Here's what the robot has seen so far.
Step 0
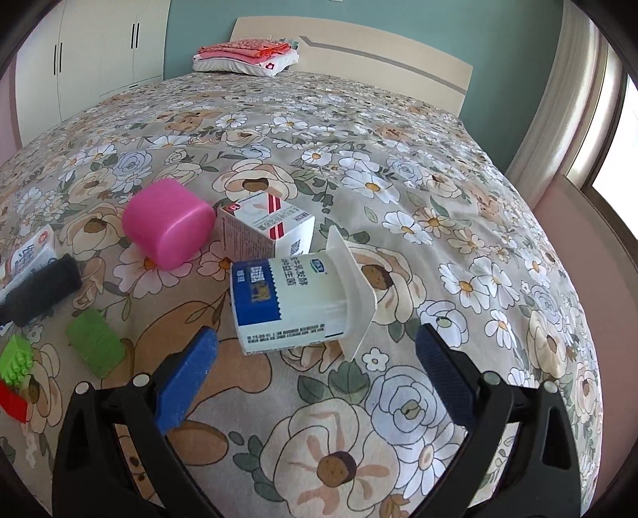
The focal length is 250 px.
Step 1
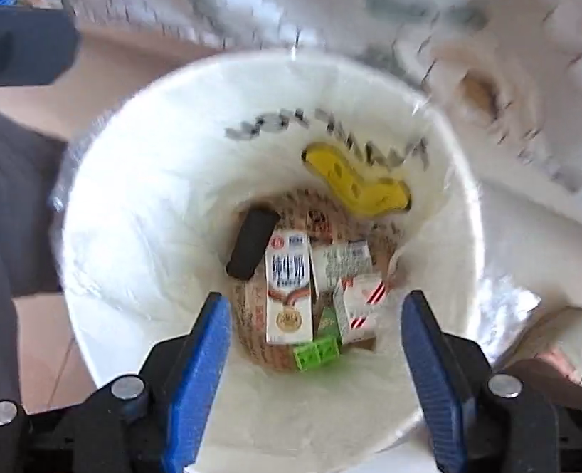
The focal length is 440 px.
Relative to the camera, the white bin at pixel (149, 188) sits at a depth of 318 mm.
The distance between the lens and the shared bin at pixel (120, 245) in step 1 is 298 mm.
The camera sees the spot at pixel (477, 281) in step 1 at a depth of 205 mm.
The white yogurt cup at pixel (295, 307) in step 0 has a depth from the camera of 108 mm.
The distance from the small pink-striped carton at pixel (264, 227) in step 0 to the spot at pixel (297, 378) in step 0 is 94 mm.
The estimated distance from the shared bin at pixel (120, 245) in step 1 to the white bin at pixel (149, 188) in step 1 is 49 mm.
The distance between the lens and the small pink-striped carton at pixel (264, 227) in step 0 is 153 mm.
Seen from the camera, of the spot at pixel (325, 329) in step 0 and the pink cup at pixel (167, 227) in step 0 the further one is the pink cup at pixel (167, 227) in step 0.
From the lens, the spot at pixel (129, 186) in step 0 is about 229 mm away.
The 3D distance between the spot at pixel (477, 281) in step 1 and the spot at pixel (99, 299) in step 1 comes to 228 mm.
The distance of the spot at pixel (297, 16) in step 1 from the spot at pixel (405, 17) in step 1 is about 66 mm.
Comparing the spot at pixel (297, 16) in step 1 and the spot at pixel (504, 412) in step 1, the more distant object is the spot at pixel (297, 16) in step 1.
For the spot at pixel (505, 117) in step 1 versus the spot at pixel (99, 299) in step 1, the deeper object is the spot at pixel (99, 299) in step 1.
